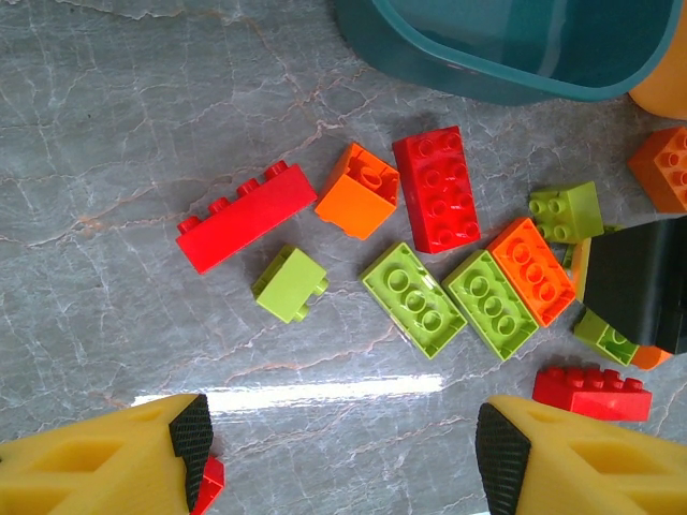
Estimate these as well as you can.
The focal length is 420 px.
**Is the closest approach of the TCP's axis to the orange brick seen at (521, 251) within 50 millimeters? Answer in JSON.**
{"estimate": false}

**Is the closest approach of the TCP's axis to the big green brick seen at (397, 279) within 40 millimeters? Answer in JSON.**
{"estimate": false}

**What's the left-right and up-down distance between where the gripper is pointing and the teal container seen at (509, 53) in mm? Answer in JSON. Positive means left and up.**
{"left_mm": -96, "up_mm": 74}

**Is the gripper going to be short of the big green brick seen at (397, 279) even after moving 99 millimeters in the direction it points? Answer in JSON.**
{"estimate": true}

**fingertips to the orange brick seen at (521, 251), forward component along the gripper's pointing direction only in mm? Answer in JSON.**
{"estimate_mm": 164}

